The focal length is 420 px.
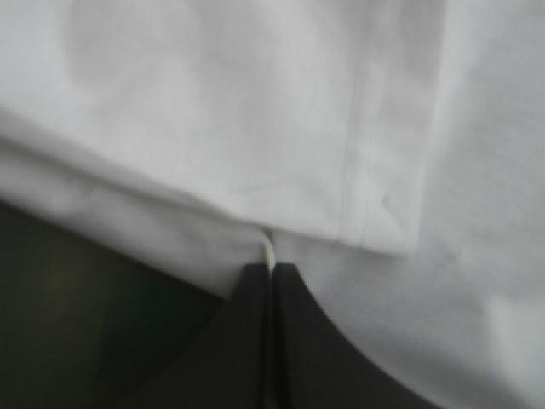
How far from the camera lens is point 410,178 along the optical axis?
13.1cm

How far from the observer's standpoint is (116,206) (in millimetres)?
123

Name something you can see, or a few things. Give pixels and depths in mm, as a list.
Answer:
- stitched hem (353, 214): 126 mm

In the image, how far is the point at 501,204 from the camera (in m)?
0.13

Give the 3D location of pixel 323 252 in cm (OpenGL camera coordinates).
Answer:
(1.6, -2.1, -12.6)

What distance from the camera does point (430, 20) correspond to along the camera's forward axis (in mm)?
138

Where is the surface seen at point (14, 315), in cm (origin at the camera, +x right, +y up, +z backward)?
(-7.4, -3.9, -12.4)

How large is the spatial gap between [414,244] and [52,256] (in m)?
0.11

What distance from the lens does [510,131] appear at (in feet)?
0.45

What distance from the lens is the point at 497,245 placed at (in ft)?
0.43

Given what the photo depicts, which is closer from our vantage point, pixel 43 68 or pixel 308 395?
pixel 308 395

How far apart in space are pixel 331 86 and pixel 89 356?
0.11 m

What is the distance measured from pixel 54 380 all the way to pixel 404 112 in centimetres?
13.3

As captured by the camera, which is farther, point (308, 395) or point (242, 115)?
point (242, 115)

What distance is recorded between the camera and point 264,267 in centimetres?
11.3

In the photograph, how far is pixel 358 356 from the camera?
0.242ft

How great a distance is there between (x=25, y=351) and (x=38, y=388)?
11mm
